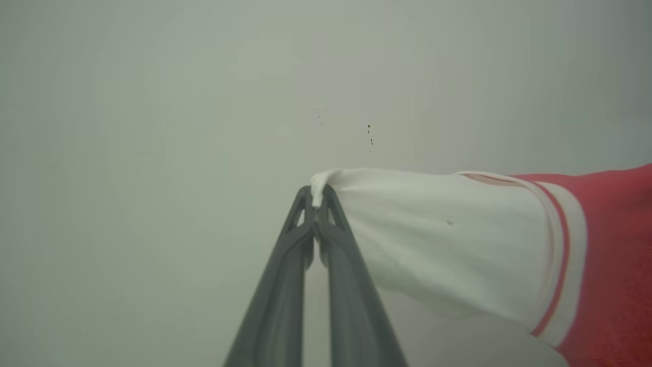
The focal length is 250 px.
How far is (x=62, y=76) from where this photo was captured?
0.370 m

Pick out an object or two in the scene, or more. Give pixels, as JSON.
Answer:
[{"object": "plain pale wall", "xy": [204, 102]}]

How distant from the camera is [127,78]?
370 mm

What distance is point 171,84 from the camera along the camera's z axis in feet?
1.249

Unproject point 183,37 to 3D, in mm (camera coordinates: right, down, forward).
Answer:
(-224, -219, 384)

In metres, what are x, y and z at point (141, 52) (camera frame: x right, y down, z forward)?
(-0.285, -0.192, 0.373)

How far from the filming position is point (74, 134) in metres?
0.369

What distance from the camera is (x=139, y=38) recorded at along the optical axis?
1.220 ft

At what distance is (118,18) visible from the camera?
36.7 cm

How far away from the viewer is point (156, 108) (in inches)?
14.88

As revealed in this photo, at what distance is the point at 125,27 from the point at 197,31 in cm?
10.7

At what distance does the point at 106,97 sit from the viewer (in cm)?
36.7
